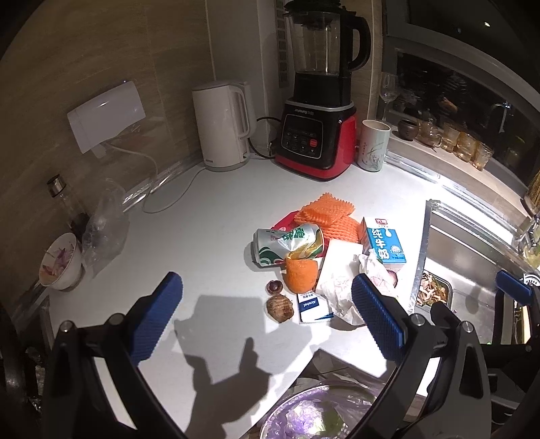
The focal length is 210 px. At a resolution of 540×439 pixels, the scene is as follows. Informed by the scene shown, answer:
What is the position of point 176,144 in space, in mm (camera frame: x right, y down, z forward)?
(-276, -232, 573)

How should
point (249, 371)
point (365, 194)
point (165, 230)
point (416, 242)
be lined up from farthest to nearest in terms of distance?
point (365, 194), point (165, 230), point (416, 242), point (249, 371)

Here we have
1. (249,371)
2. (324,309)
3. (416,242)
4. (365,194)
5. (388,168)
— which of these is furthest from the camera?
(388,168)

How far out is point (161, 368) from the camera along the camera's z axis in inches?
8.95

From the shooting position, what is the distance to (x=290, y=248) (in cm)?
31.7

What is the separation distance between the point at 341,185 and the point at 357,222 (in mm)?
146

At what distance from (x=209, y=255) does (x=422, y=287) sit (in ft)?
1.933

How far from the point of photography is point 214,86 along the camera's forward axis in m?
0.429

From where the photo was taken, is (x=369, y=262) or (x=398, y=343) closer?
(x=398, y=343)

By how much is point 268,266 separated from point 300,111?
0.370 meters

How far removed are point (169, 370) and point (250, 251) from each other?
0.259 metres

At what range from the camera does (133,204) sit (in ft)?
1.692

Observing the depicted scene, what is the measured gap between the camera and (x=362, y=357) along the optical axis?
228mm

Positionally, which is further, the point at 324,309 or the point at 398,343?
the point at 324,309

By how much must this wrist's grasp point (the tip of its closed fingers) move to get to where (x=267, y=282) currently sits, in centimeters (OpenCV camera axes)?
(0.2, 7.0, 20.5)

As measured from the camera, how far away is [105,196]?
0.362 m

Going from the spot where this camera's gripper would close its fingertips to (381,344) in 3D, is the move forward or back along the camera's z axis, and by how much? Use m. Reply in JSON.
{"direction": "back", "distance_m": 0.061}

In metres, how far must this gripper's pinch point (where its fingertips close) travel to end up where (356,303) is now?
0.060

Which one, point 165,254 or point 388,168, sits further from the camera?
point 388,168

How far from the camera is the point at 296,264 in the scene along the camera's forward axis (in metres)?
0.301

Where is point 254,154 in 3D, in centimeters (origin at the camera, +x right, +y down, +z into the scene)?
(-3.7, -21.2, 65.7)

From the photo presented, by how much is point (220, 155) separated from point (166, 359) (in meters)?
0.513

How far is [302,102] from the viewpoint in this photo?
452mm

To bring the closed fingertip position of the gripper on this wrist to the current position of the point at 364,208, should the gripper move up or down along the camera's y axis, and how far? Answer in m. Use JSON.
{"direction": "up", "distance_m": 0.061}

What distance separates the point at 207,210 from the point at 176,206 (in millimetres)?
96

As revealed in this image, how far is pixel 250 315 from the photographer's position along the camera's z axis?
0.969 ft

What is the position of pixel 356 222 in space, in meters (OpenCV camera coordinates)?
(0.182, 0.006, 0.393)
